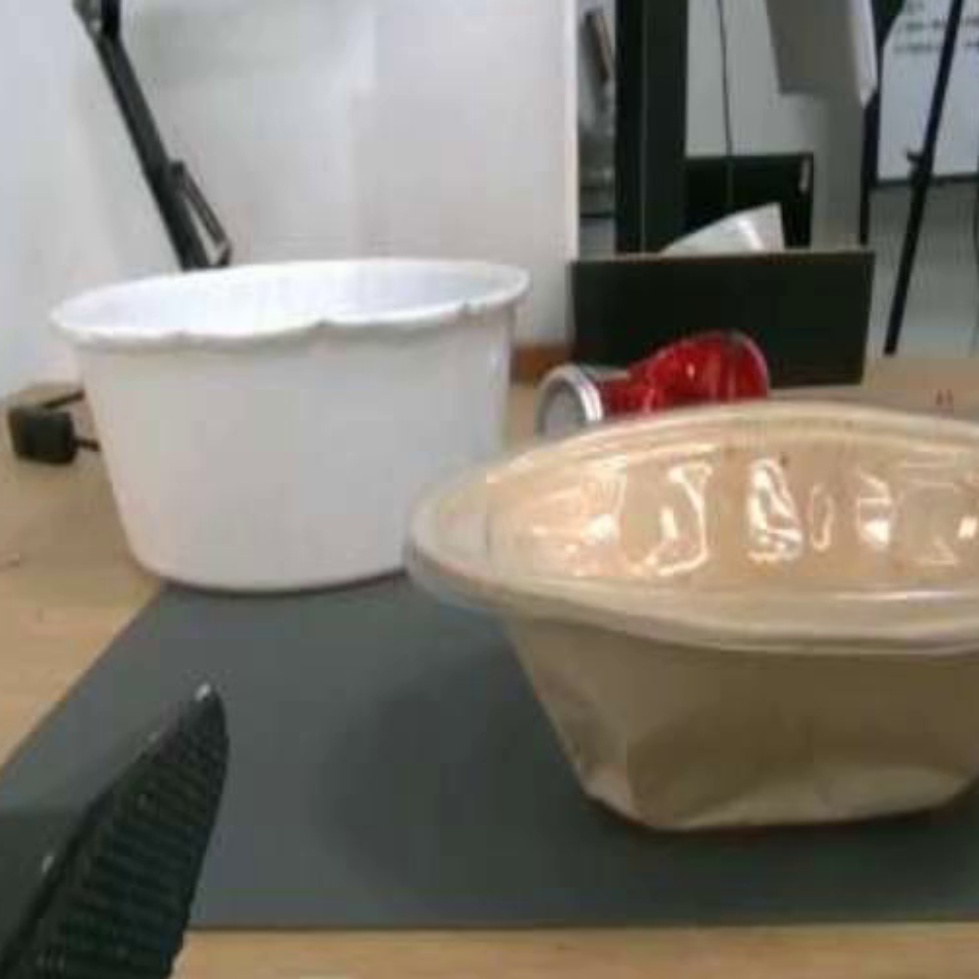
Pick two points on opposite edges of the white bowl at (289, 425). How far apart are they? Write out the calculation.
True size ≈ 18.2 cm
Edge pixels: (99, 437), (503, 413)
Size in pixels = √((503 − 99)² + (437 − 413)²) = 405 px
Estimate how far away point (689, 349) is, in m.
0.55
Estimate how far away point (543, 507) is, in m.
0.30
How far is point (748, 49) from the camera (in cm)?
261.6
